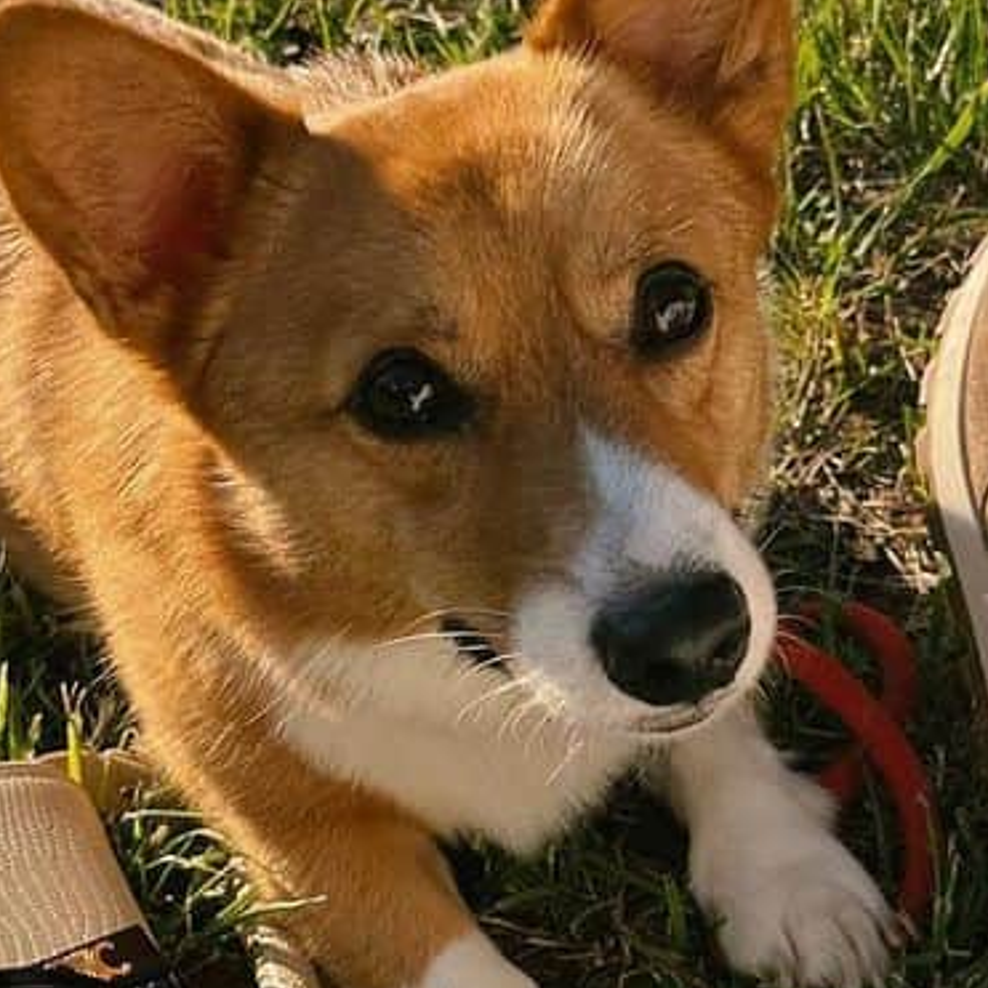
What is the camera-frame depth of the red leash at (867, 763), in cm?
83.3
